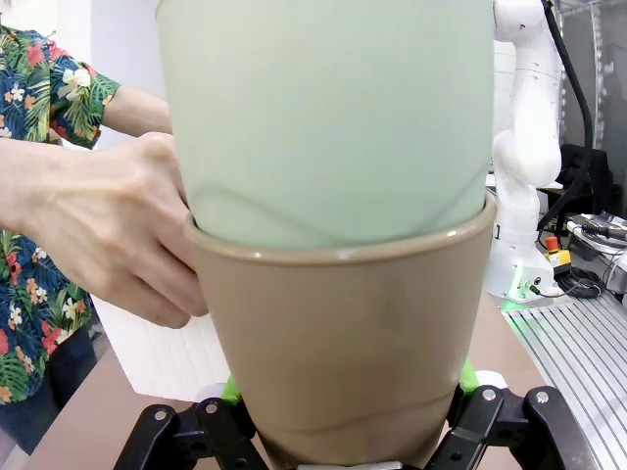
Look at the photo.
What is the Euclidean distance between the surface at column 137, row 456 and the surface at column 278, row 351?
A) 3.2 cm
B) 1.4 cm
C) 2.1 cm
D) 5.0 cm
D

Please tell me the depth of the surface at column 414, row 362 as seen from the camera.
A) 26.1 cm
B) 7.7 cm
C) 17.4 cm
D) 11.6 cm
B

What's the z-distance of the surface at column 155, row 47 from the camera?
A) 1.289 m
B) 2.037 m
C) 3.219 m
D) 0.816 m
B

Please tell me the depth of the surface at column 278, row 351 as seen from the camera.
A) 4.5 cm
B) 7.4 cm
B

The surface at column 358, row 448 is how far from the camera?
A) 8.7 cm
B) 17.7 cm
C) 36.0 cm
A

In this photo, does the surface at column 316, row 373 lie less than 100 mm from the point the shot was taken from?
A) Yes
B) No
A

